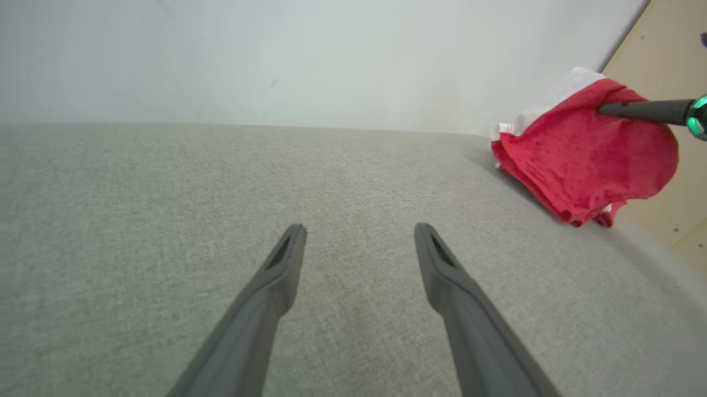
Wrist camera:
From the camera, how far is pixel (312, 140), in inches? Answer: ~11.4 inches
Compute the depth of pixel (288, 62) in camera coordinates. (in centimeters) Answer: ~45.9 centimeters
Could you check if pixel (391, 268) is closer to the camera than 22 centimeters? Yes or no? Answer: yes
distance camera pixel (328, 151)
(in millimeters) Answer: ~269 millimeters
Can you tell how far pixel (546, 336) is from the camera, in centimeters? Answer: ~15.5 centimeters
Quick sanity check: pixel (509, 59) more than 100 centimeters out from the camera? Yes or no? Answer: no
